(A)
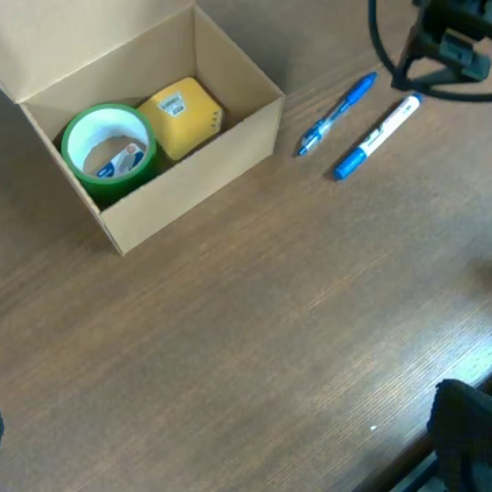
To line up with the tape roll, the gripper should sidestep left.
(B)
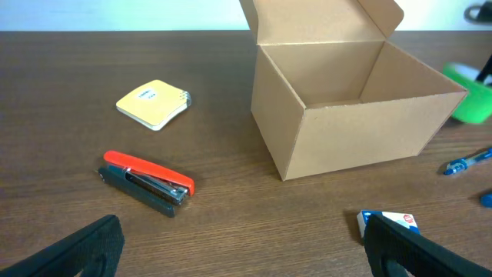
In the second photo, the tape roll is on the right.
